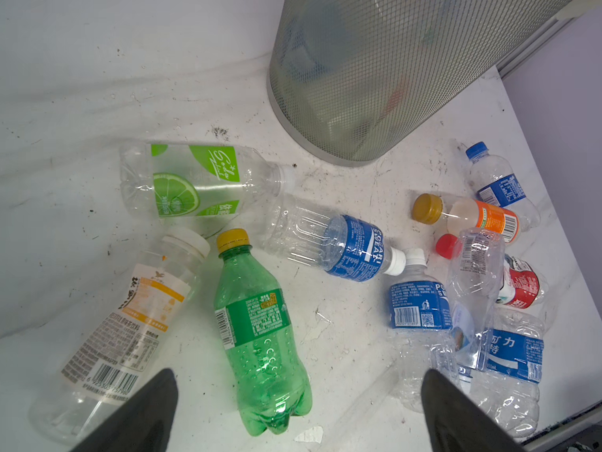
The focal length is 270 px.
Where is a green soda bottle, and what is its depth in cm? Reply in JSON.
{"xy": [258, 341], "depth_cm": 21.1}
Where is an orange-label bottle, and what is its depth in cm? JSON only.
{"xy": [484, 218], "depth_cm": 37.5}
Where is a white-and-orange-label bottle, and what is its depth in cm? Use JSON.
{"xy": [135, 320], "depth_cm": 18.6}
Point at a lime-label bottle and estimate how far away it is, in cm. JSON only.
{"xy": [192, 181], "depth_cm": 23.2}
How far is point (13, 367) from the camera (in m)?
0.199
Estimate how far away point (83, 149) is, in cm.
26.2
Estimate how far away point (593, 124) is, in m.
0.572
